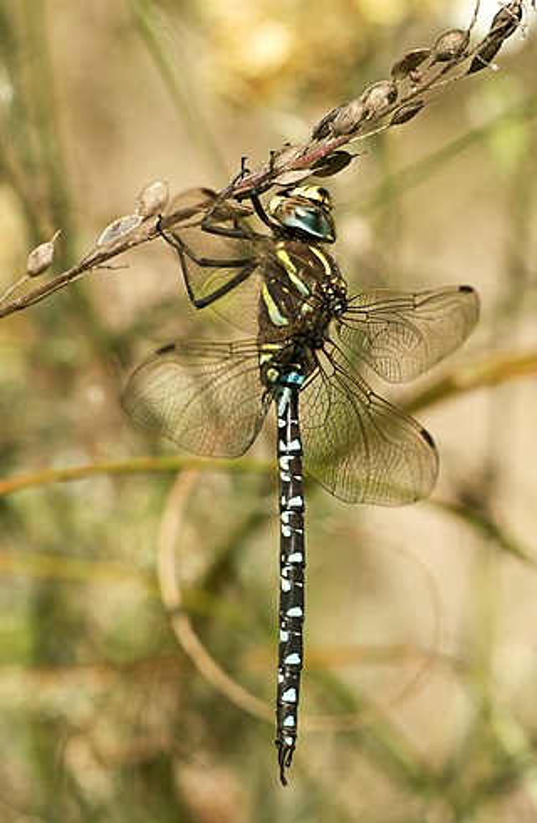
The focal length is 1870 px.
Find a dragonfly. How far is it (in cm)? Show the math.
Position in the image: (297, 376)
Endpoints: (277, 195), (282, 783)
Span in pixels = sqrt((282 - 277)^2 + (783 - 195)^2) = 588 px
Real span ≈ 6.8 cm
Depth = focal length * real span / span in pixels = 1870 * 6.8 / 588 = 21.6 cm
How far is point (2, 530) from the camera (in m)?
0.280
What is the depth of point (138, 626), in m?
0.280
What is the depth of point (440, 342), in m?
0.221
